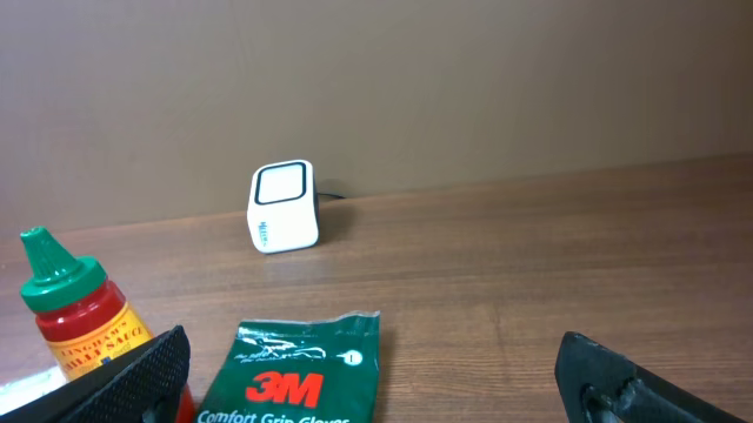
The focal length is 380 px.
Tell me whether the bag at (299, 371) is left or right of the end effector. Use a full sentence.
Relative to the gripper, the bag at (299, 371) is on the left.
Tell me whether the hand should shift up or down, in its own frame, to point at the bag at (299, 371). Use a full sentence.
For pointing at the bag at (299, 371), the required vertical shift in gripper coordinates is down.
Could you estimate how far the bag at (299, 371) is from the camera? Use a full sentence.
Measured from the camera, the bag at (299, 371) is 306 mm away.
